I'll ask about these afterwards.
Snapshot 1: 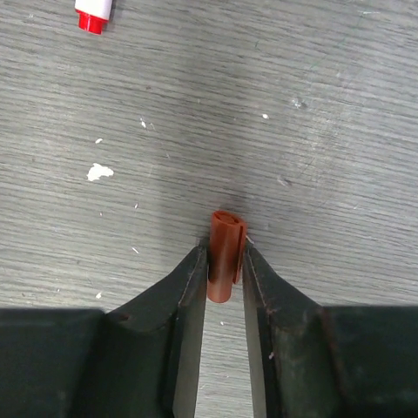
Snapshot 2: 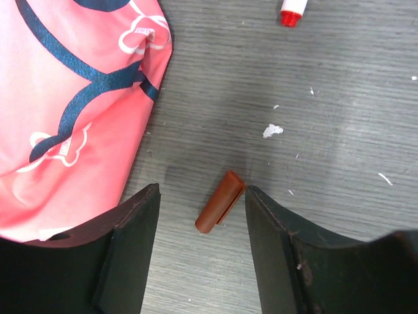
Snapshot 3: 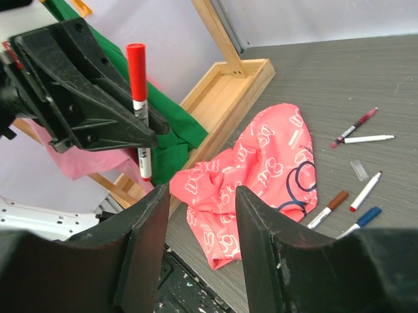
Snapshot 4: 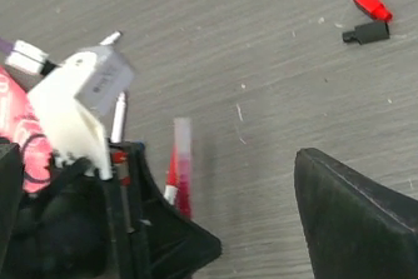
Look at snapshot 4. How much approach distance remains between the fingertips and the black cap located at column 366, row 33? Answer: about 20.0cm
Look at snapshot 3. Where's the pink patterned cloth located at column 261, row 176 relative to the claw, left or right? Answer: right
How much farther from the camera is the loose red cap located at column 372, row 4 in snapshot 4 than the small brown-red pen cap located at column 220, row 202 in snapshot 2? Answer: 23.4cm
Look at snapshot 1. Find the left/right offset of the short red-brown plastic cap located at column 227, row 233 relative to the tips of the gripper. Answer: right: 0.1cm
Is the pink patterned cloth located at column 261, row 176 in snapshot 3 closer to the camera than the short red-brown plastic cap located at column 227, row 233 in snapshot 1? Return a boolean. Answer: false
